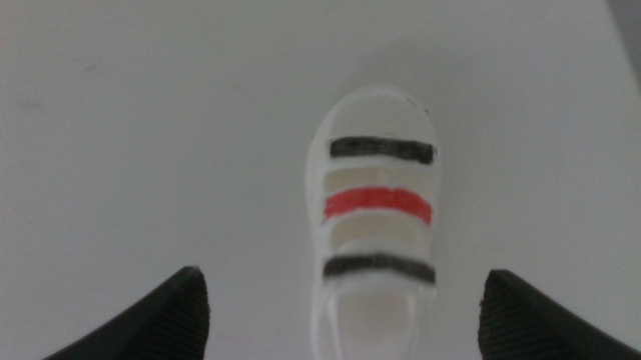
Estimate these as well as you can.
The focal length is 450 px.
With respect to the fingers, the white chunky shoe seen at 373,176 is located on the right.
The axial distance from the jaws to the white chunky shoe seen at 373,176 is 0.056 m.
